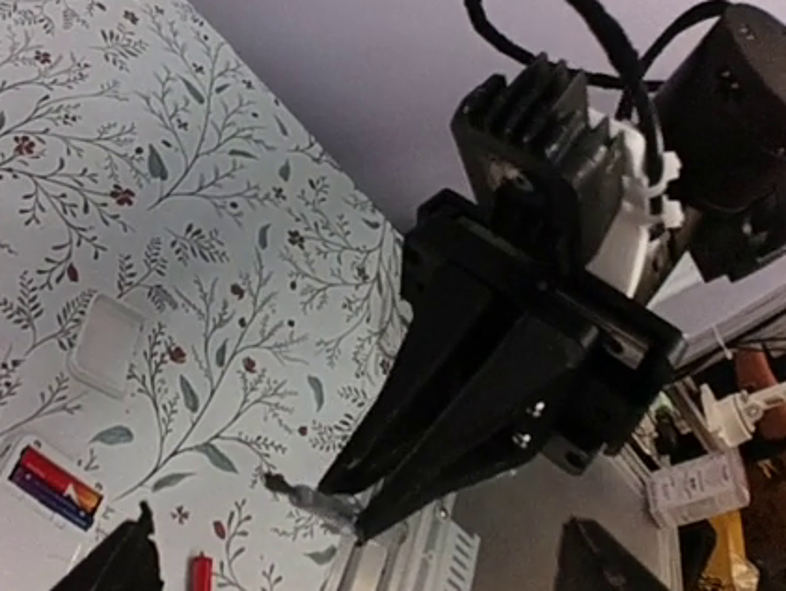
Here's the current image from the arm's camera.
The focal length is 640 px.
> How far to the side of the end effector does the red battery at (202, 565) lie?
left by 81 mm
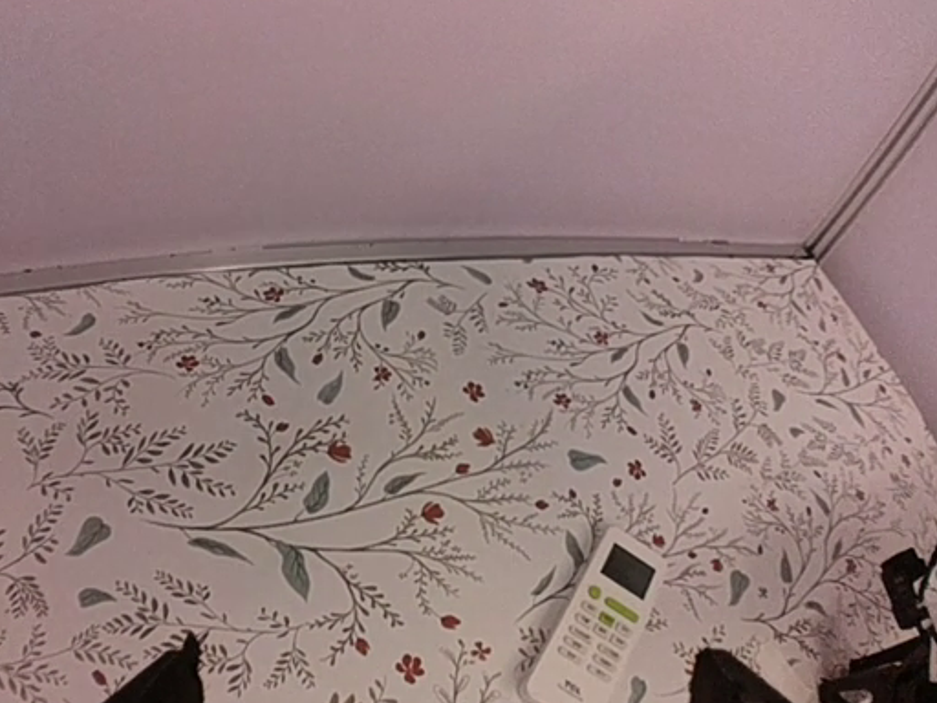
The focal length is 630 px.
> How far to the side of the end effector does the white remote control lie?
right by 81 mm
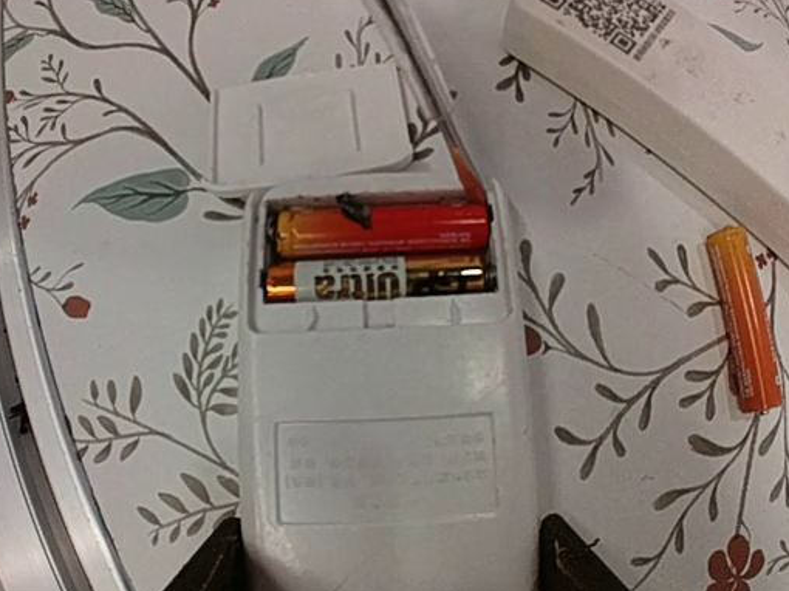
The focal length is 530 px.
> How far to the side of the end effector does the orange battery at (748, 327) lie?
right by 79 mm
